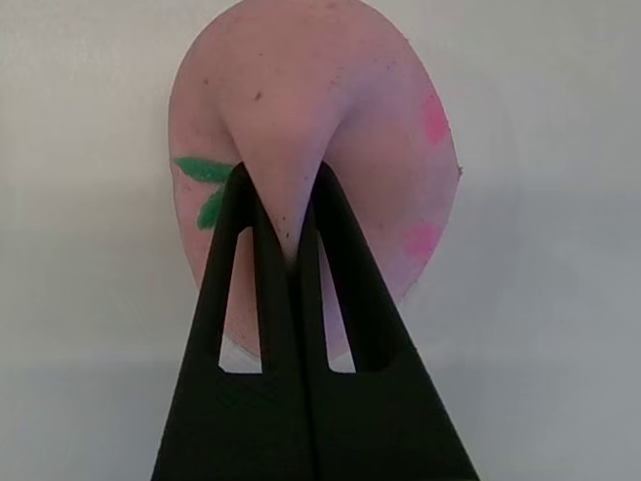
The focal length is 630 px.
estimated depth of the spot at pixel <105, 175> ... 15 centimetres
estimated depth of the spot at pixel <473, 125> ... 17 centimetres
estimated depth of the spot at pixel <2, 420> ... 15 centimetres
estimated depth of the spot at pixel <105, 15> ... 15 centimetres
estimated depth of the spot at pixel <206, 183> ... 14 centimetres
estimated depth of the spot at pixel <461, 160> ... 17 centimetres
